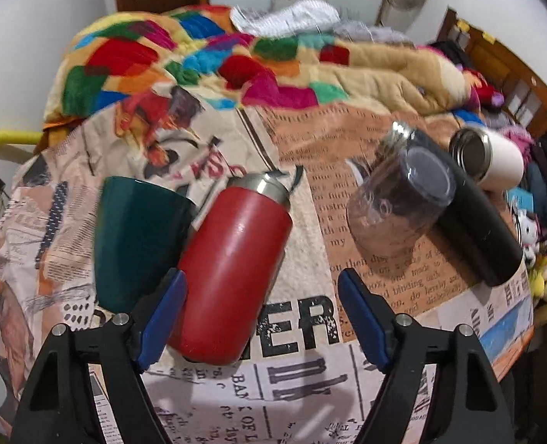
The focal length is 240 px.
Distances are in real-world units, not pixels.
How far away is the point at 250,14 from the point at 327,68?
43.3cm

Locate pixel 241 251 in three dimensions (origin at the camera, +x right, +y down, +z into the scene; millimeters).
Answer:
(-18, 17, 136)

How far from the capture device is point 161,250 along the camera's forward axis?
5.36 inches

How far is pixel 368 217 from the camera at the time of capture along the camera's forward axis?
0.586ft

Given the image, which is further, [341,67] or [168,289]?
[341,67]

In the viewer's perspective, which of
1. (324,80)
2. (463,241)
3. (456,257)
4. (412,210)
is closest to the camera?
(412,210)

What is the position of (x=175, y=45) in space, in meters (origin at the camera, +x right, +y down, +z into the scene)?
(-0.266, -0.486, 0.478)

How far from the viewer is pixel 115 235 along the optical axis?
11.9 centimetres

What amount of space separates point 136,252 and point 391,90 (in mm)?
590

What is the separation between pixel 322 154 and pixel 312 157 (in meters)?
0.02

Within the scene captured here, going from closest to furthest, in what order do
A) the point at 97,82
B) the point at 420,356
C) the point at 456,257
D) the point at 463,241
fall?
the point at 420,356 → the point at 463,241 → the point at 456,257 → the point at 97,82

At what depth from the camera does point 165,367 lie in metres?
0.14

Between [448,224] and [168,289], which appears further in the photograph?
[448,224]

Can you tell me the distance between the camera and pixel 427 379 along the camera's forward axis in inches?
5.85

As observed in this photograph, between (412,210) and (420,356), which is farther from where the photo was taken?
(412,210)

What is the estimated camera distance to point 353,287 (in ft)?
0.32

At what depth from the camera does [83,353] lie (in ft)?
0.16

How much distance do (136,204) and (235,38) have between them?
620 millimetres

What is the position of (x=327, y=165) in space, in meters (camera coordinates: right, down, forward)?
(0.056, -0.057, 0.234)

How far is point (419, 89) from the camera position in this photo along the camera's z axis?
467 millimetres

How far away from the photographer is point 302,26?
0.55m

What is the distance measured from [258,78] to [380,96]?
0.955 ft

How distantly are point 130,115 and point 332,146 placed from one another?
0.33 meters
